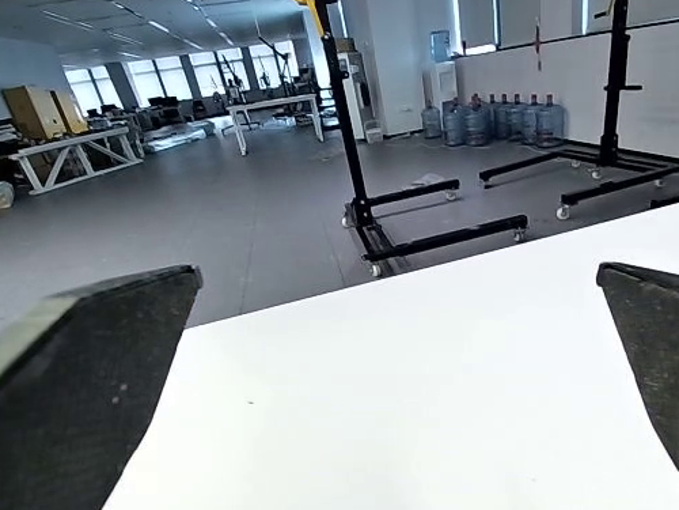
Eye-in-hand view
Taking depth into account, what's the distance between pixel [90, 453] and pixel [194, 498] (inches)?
Straight line: 7.8 inches.
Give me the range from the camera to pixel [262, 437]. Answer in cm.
That's 26.3 centimetres.
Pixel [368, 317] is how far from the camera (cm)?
Looks like 35.7 centimetres.
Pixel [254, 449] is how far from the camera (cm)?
About 25.6 centimetres.
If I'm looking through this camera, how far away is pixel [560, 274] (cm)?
Looks like 35.3 centimetres.
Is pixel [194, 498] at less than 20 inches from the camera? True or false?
True
